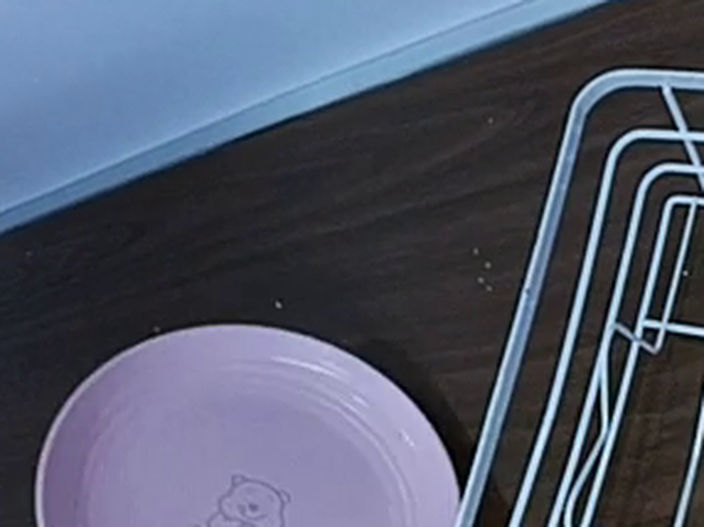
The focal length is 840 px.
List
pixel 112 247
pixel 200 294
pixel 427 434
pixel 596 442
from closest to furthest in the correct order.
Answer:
1. pixel 596 442
2. pixel 427 434
3. pixel 200 294
4. pixel 112 247

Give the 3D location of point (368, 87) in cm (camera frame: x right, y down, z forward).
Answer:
(1.0, -11.6, 54.6)

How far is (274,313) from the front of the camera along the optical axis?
52.7 centimetres

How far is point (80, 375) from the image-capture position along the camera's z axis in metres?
0.621

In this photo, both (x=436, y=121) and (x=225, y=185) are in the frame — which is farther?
(x=225, y=185)

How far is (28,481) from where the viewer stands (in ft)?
2.042

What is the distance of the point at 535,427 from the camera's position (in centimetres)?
40.4

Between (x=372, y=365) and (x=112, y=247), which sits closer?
(x=372, y=365)

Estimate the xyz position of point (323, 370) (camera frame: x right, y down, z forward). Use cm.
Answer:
(-1.5, 5.8, 45.2)

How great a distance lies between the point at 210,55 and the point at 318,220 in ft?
0.473

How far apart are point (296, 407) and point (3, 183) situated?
16.97 inches

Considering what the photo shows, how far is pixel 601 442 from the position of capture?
0.379 metres

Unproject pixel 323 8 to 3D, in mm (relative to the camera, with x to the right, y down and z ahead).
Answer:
(-19, -162, 518)

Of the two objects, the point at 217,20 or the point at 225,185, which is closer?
the point at 217,20

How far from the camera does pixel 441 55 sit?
1.708ft

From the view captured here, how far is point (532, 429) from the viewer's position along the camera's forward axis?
40.5 centimetres

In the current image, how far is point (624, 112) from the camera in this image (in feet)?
1.409

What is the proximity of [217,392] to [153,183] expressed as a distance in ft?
0.771

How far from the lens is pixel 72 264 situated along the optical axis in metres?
0.673

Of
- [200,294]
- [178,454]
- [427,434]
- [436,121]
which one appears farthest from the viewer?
[200,294]

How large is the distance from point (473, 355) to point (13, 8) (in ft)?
1.224

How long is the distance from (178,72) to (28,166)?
0.700 ft

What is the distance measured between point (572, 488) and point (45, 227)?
524 mm
